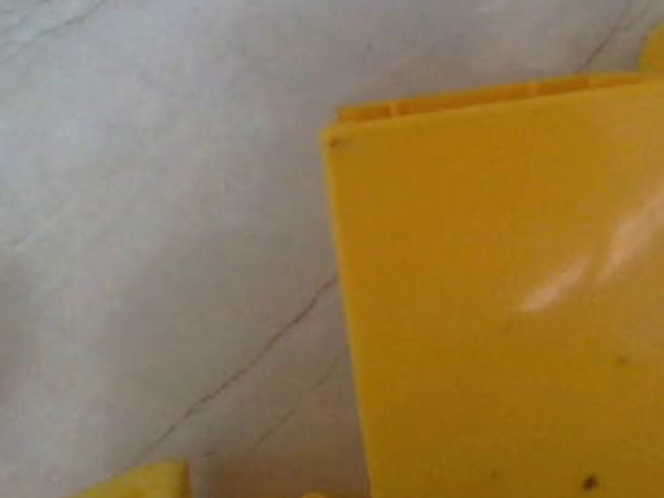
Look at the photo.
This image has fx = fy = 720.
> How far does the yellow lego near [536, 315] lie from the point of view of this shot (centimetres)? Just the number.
6
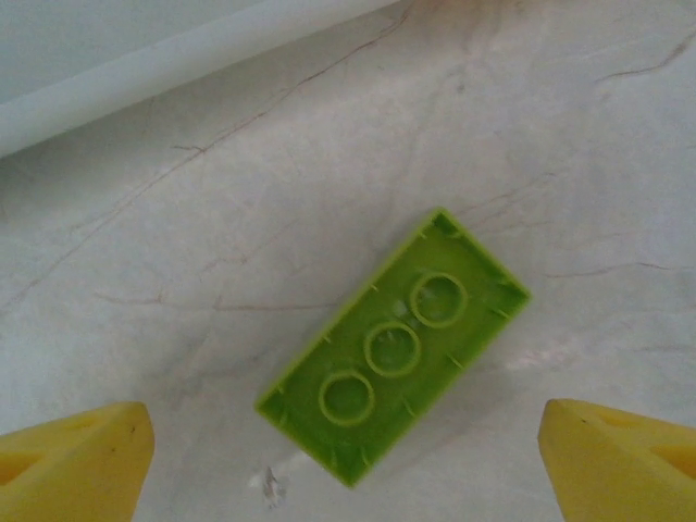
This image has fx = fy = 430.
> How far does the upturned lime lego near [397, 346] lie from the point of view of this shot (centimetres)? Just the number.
10
